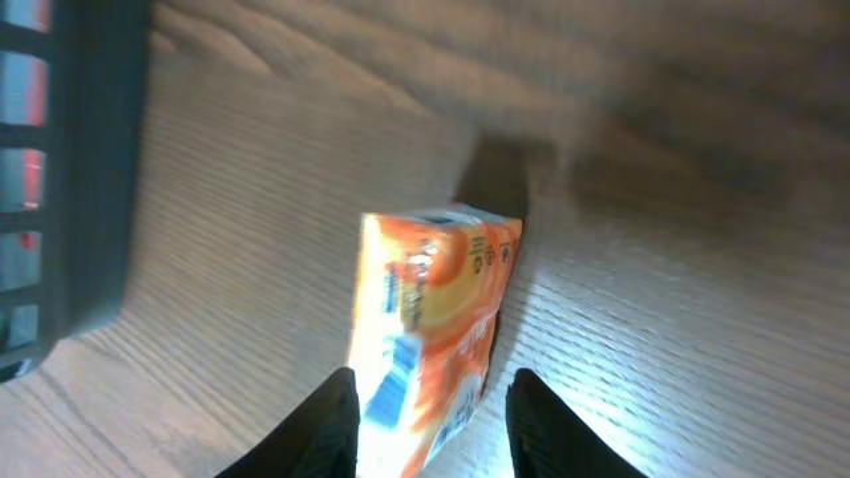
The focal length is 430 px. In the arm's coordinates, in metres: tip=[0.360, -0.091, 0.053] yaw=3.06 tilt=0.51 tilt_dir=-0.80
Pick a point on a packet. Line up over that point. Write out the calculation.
Packet: pixel (438, 252)
Where the gripper would land: (450, 363)
Gap right in the picture ~ 0.000 m
Gap up in the picture ~ 0.029 m
Picture right, in the arm's axes = (cos(yaw), sin(yaw)) = (cos(3.06), sin(3.06)) = (-0.997, 0.082)
Picture up, in the arm's axes = (-sin(yaw), cos(yaw)) = (-0.082, -0.997)
Move = gap right * picture right + gap up * picture up = 0.000 * (-0.997, 0.082) + 0.029 * (-0.082, -0.997) = (-0.002, -0.029) m
Goal = tip + move = (0.360, -0.091) + (-0.002, -0.029) = (0.358, -0.120) m
Length of the move = sqrt((-0.002)**2 + (-0.029)**2) = 0.029 m
Already lined up (within 0.02 m)? 0.029 >= 0.02, so no
